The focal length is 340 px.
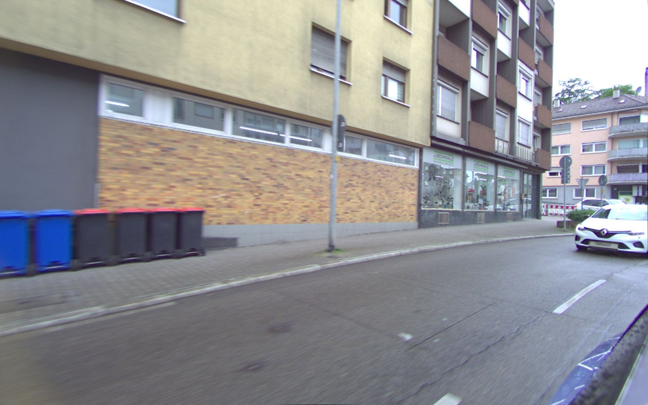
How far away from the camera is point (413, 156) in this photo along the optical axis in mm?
14117

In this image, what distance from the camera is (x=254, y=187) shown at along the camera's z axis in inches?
355

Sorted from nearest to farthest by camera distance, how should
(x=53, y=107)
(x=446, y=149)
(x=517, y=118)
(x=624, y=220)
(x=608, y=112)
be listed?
(x=53, y=107), (x=624, y=220), (x=446, y=149), (x=517, y=118), (x=608, y=112)

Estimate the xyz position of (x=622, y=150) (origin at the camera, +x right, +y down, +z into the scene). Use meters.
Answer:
(34.96, -5.39, 38.63)

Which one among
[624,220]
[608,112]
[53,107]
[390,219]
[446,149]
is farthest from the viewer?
[608,112]

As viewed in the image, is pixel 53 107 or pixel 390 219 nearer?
pixel 53 107

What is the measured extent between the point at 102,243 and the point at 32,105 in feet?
8.84

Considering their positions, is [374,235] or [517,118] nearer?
[374,235]

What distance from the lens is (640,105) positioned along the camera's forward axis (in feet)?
125

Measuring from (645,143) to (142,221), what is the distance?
52.0 metres

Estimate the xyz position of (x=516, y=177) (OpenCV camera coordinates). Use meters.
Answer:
(12.89, -1.32, 21.93)

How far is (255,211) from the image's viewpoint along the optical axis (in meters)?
9.07

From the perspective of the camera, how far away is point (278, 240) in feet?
31.3

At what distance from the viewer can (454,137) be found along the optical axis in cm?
1474

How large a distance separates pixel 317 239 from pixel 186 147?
4.52 m

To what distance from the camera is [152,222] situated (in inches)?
271

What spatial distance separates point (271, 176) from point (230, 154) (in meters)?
1.32

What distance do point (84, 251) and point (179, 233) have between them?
176 cm

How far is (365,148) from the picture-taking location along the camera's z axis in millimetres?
14470

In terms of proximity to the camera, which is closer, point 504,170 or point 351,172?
point 351,172

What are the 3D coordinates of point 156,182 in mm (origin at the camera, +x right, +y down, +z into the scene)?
(-3627, -346, 7428)

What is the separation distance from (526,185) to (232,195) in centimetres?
2147

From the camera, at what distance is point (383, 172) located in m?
12.6
